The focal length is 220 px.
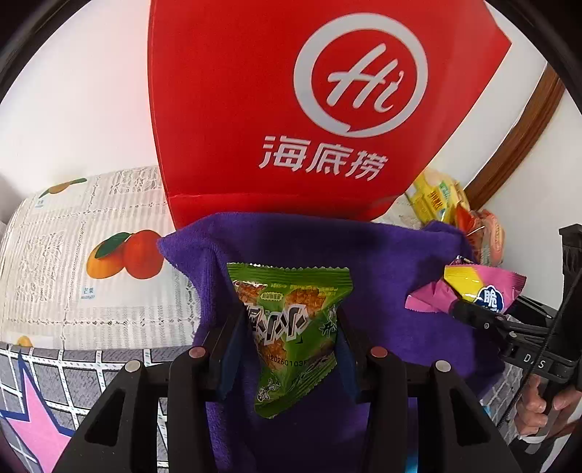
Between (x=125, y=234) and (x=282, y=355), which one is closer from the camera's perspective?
(x=282, y=355)

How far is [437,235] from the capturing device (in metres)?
0.233

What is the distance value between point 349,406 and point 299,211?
0.169 m

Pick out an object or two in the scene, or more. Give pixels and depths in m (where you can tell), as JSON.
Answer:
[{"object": "green snack packet", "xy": [291, 328], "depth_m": 0.087}, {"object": "fruit-print cloth", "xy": [91, 262]}, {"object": "purple towel", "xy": [382, 255], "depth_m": 0.213}, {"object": "red paper bag", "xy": [291, 102], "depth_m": 0.100}]

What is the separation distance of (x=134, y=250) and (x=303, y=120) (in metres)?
0.170

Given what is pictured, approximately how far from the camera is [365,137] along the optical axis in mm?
128

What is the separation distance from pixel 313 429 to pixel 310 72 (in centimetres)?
22.3

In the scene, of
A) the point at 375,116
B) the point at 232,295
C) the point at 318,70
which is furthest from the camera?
the point at 232,295

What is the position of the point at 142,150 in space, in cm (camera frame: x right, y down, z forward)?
(-16.5, -11.7, 19.8)

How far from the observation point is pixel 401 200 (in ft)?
1.020

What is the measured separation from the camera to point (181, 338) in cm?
14.1

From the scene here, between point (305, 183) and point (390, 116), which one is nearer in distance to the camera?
point (390, 116)

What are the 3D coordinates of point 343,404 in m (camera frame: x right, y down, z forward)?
(0.044, 0.118, 0.141)

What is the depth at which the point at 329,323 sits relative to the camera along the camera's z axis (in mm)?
89

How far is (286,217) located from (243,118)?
0.088m

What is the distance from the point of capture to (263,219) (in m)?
0.170

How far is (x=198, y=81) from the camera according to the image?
0.076m

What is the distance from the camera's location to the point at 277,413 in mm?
91
